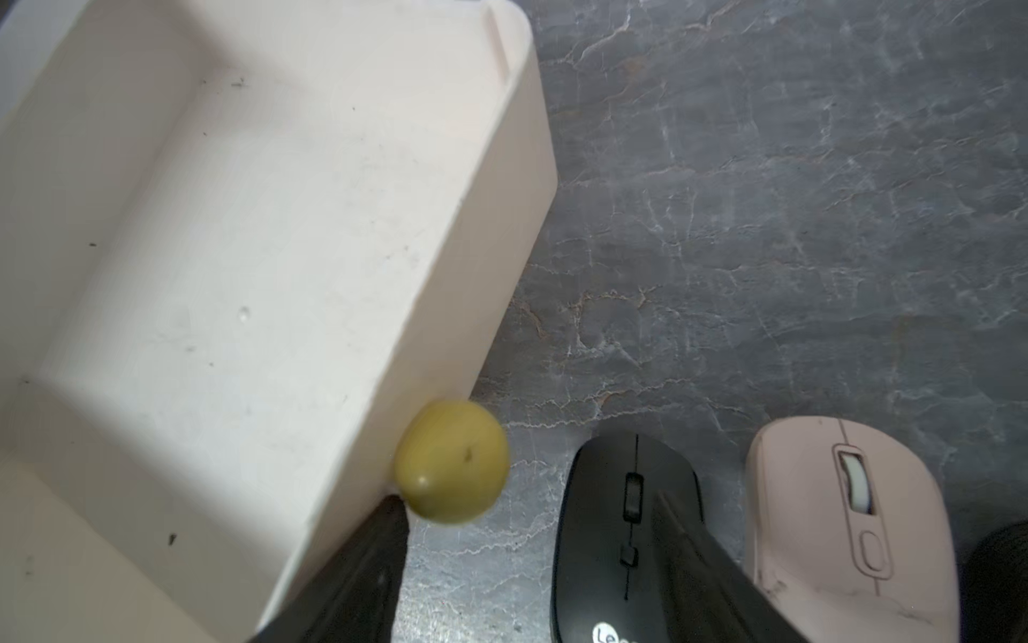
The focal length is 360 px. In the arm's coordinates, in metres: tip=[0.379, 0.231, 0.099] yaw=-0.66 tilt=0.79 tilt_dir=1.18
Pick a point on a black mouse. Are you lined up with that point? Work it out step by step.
Black mouse: pixel (605, 599)
Where the gripper would land, going straight down: (562, 485)
Gap right in the picture ≈ 0.016 m
Gap up in the picture ≈ -0.035 m
Picture right, in the arm's axes = (cos(yaw), sin(yaw)) = (cos(-0.66), sin(-0.66)) = (0.790, -0.613)
Picture up, in the arm's axes = (-sin(yaw), cos(yaw)) = (0.613, 0.790)
Move = gap right × picture right + gap up × picture up = 0.016 × (0.790, -0.613) + (-0.035) × (0.613, 0.790) = (-0.009, -0.037) m
Target = tip + move = (0.379, 0.231) + (-0.009, -0.037) = (0.370, 0.194) m
Distance to move = √((-0.009)² + (-0.037)²) = 0.038 m
Lined up (within 0.02 m)? 0.038 ≥ 0.02, so no
